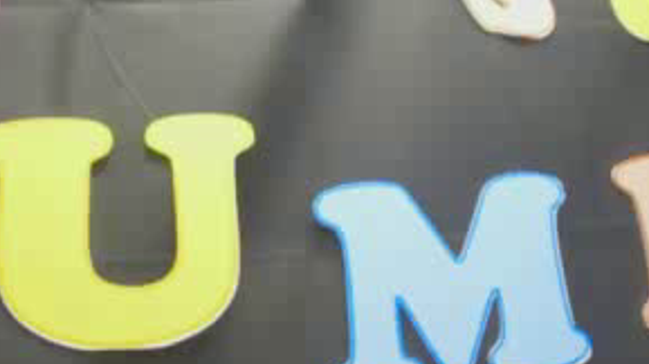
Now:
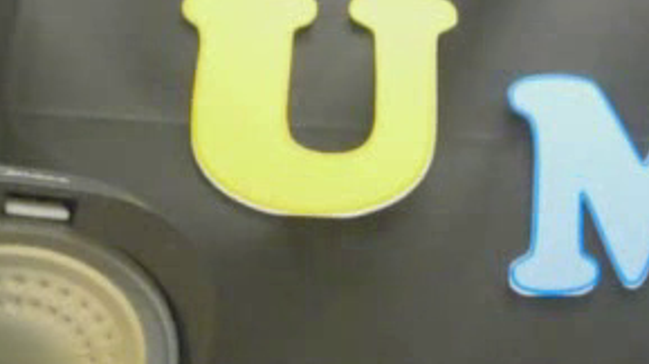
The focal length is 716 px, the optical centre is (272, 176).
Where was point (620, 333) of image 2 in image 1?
out of view
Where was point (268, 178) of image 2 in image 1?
[76, 316]
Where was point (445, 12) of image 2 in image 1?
[242, 131]
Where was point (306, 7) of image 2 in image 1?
[102, 139]
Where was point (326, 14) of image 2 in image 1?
[123, 144]
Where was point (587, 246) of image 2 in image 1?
[408, 347]
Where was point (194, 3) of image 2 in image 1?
out of view
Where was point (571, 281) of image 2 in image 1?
out of view
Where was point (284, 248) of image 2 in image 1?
out of view
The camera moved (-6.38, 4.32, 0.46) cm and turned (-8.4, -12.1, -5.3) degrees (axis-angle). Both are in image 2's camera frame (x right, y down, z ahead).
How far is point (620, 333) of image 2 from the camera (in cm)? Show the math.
In image 1: out of view, so can't triangulate
Estimated depth ~ 84.2 cm
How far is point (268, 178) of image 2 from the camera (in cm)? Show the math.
In image 1: (76, 316)
Lens distortion: too large to triangulate
Estimated depth ~ 88.3 cm
